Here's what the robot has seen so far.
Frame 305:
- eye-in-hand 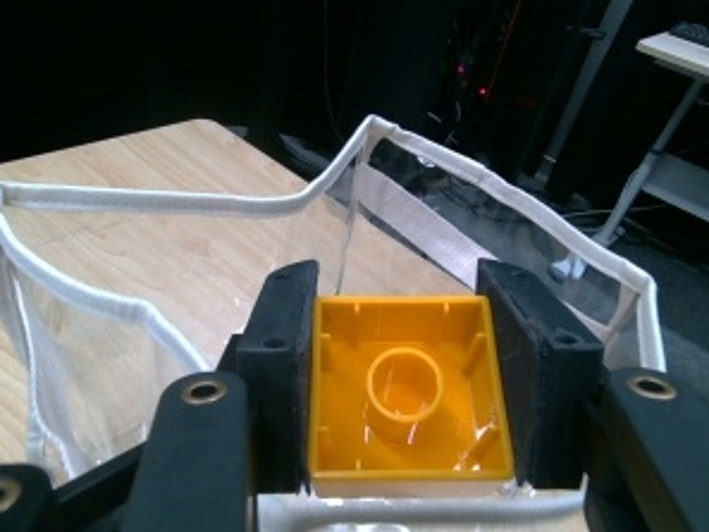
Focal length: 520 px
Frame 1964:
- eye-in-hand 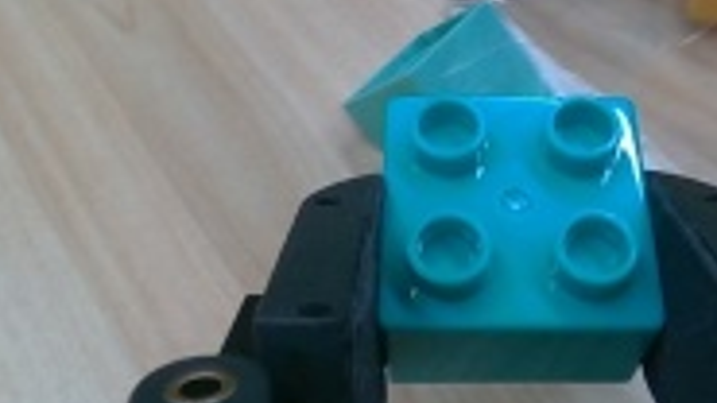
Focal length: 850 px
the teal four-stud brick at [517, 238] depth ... 96 millimeters
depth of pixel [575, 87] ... 215 millimeters
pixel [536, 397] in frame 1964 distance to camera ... 167 millimeters
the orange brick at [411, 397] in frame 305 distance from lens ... 90 millimeters
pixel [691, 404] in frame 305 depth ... 62 millimeters
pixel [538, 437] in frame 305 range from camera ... 74 millimeters
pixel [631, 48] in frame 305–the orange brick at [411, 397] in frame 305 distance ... 2015 millimeters
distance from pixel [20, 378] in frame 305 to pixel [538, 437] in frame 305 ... 401 millimeters
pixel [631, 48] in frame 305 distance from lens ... 1721 millimeters
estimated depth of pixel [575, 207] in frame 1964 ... 98 millimeters
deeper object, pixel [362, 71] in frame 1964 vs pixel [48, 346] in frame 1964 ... Pixel [362, 71] in frame 1964
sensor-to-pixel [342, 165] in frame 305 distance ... 278 millimeters
